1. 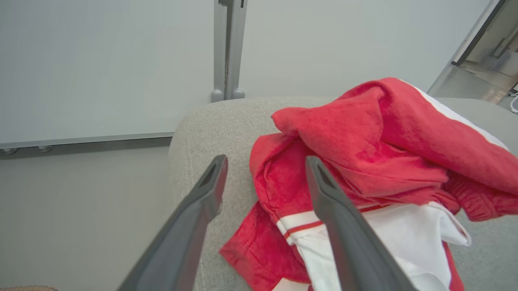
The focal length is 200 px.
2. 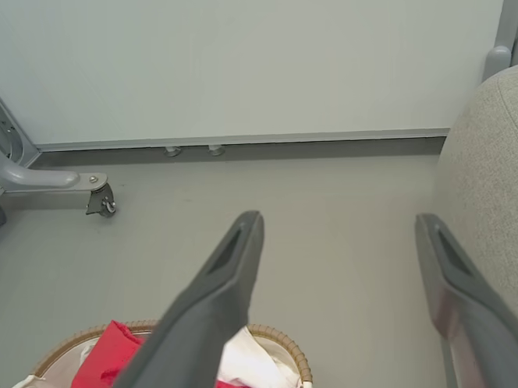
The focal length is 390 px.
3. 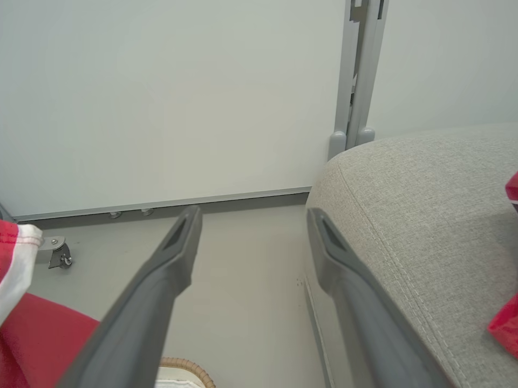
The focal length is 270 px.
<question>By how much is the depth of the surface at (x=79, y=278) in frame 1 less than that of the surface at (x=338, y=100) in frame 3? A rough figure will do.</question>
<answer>20 centimeters</answer>
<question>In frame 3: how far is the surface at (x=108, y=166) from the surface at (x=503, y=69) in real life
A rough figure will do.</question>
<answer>97 centimeters</answer>
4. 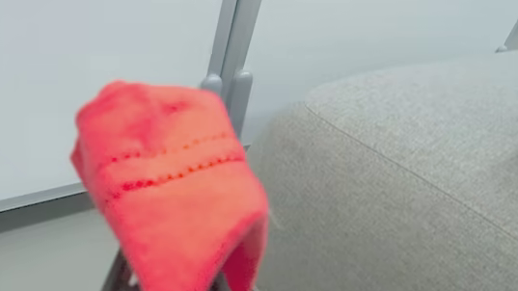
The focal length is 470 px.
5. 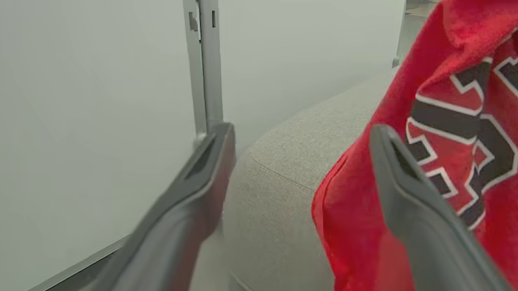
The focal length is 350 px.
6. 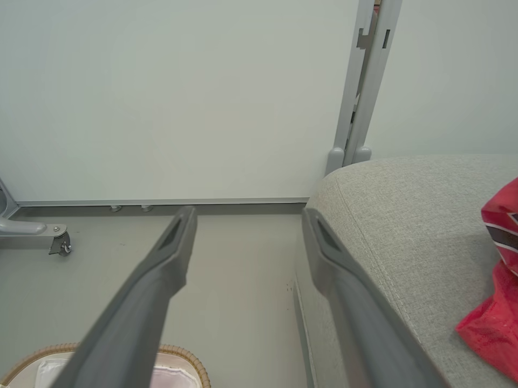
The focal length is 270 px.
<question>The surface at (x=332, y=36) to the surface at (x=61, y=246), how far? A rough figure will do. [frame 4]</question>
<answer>62 centimeters</answer>
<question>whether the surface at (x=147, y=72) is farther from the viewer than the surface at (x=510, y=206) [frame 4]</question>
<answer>Yes</answer>
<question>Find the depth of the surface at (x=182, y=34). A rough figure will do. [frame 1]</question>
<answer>51 centimeters</answer>
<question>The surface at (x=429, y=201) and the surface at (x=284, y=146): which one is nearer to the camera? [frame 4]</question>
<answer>The surface at (x=429, y=201)</answer>
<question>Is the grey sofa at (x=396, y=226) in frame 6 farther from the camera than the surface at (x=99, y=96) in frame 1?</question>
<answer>No</answer>
